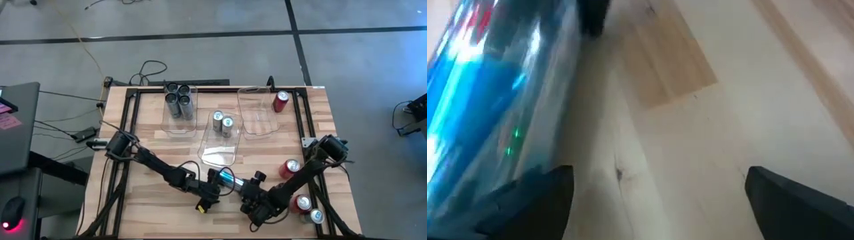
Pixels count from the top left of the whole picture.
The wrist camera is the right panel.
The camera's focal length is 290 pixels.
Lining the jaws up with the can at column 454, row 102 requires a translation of 6.4 centimeters left and 3.4 centimeters up.
